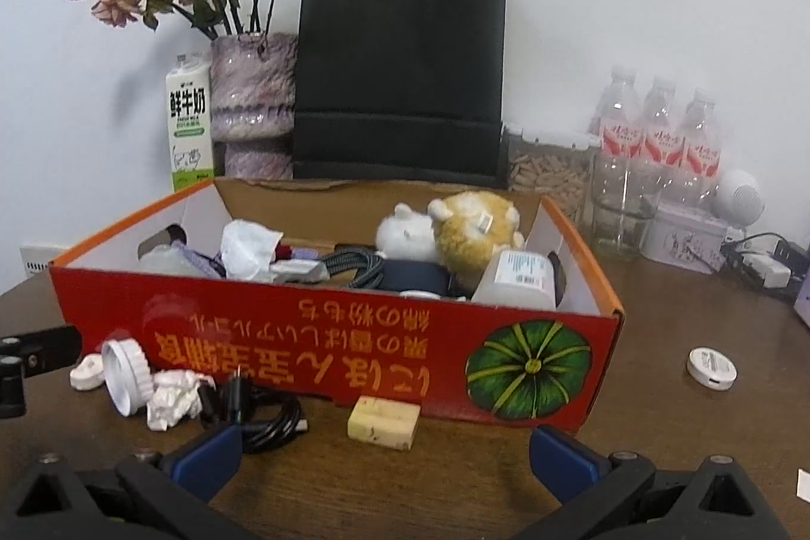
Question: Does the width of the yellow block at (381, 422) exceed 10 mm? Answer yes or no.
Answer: Yes

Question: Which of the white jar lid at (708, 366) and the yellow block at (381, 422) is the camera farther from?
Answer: The white jar lid is the farther one.

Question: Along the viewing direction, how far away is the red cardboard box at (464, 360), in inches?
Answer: The depth is 8.0 in.

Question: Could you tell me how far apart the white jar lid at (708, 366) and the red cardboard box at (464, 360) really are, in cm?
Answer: I'd say 20.1 cm.

